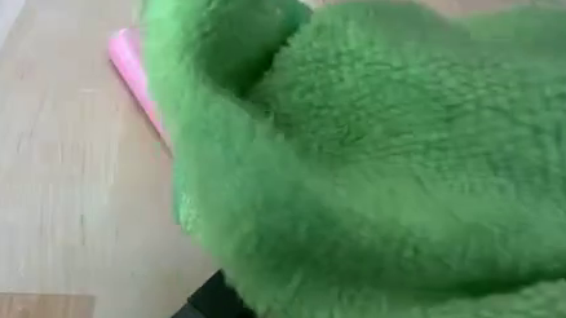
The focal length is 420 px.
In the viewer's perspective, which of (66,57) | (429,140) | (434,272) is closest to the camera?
(434,272)

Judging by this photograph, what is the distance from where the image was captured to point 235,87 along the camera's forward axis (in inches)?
3.93

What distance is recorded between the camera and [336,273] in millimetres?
77

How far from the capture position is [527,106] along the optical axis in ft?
0.314

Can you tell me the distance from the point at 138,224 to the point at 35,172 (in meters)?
0.031

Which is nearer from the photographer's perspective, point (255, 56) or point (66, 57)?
point (255, 56)

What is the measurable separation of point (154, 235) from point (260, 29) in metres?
0.058

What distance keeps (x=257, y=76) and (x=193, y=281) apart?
0.053 m

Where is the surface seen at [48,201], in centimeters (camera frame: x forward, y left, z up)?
(10.1, 6.0, -1.1)

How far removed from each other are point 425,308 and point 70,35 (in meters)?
0.143

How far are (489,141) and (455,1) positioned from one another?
0.699 ft

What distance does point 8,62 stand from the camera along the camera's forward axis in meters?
0.128

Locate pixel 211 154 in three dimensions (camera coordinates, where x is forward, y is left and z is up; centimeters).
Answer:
(8.4, 1.5, 0.1)

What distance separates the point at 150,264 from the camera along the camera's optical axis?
98 mm

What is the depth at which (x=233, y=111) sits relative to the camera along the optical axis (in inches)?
3.54

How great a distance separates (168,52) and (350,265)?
59 mm

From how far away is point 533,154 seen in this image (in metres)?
0.091

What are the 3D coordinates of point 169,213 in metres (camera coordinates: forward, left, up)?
(0.110, 0.030, -0.015)

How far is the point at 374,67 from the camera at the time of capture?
104 millimetres

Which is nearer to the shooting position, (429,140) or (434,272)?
(434,272)

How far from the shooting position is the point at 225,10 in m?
0.098

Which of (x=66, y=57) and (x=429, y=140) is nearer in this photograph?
(x=429, y=140)

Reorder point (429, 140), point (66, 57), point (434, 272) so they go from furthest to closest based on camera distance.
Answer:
point (66, 57), point (429, 140), point (434, 272)
